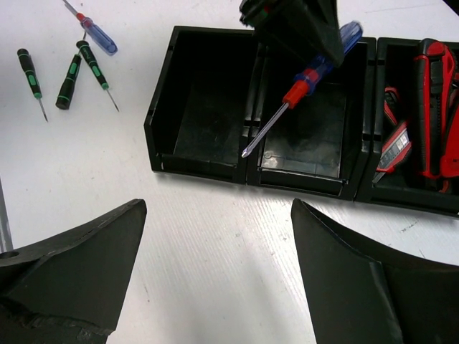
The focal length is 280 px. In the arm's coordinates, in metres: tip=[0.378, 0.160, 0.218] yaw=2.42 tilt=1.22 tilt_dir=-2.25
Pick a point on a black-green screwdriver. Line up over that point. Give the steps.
Black-green screwdriver: pixel (82, 44)
Where the gripper would land: (243, 244)
Error right in the image: about -0.257 m
Error up in the image: about 0.312 m
Image right, in the arm's axes = (cos(yaw), sin(yaw)) = (cos(2.42), sin(2.42)) = (-0.751, 0.661)
Image up, in the arm's axes = (-sin(yaw), cos(yaw)) = (-0.661, -0.751)
Move = error right * image right + error up * image up = -0.257 * (-0.751, 0.661) + 0.312 * (-0.661, -0.751) = (-0.013, -0.404) m
New position = tip + move = (0.378, 0.160) + (-0.013, -0.404) = (0.365, -0.244) m
Distance to move = sqrt((-0.013)^2 + (-0.404)^2) = 0.404 m
Lined up already (within 0.02 m)? 0.404 >= 0.02, so no
